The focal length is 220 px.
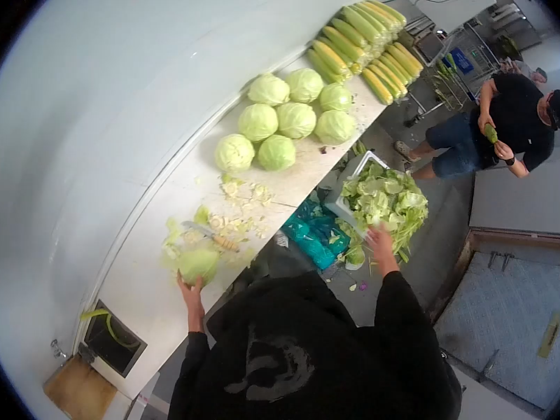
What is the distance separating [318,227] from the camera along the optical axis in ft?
4.79

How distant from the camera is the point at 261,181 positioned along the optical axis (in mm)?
746

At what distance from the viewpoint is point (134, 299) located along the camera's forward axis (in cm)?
65.9

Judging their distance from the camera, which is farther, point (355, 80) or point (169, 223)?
point (355, 80)

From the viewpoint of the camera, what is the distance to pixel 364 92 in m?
0.80

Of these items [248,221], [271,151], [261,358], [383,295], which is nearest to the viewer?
[261,358]

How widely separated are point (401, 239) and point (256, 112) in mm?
1206

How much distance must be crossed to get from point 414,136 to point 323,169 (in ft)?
4.70

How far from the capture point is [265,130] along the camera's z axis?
0.65 meters

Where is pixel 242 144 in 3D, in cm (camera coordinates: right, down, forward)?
(-12.1, -20.7, 65.6)

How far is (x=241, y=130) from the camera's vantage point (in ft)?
2.19

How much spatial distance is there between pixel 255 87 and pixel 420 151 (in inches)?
65.64

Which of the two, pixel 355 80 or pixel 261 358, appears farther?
pixel 355 80

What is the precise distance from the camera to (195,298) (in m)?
0.56

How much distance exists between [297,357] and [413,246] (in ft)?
7.66

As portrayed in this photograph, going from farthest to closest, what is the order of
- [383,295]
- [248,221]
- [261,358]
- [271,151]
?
[248,221], [271,151], [383,295], [261,358]

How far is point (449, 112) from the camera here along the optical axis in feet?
3.68

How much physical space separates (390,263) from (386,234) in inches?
4.04

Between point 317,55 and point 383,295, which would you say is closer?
point 383,295

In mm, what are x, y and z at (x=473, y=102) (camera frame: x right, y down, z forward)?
(1354, -793, 900)

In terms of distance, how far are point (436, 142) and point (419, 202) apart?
76.2cm

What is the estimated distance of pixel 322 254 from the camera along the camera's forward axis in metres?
1.41

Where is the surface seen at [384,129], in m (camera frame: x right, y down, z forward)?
(0.936, -0.748, 1.696)
